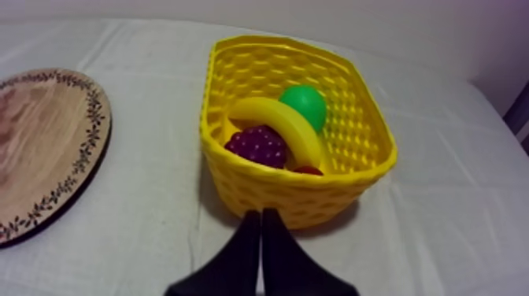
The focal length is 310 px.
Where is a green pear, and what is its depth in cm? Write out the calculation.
Position in the image: (305, 103)
Edge pixels: (289, 87), (326, 119)
Span in pixels = sqrt((326 - 289)**2 + (119 - 87)**2) = 49 px
Real span ~ 6.1 cm
Distance = focal length * real span / span in pixels = 310 * 6.1 / 49 = 38.6 cm
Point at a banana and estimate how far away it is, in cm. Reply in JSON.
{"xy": [276, 124], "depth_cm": 34.5}
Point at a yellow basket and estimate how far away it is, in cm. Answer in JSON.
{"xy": [235, 185], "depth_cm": 24.7}
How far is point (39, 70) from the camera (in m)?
0.380
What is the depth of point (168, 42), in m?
0.513
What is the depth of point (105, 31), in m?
0.507
